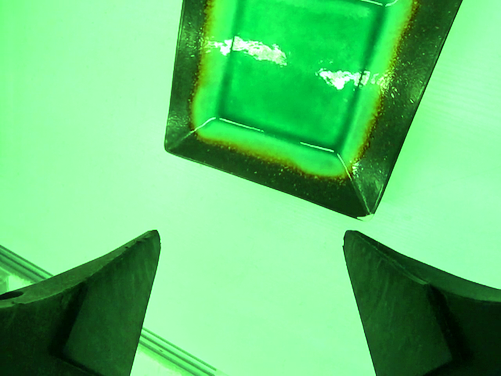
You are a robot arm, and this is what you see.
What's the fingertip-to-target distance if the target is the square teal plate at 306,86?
155 mm
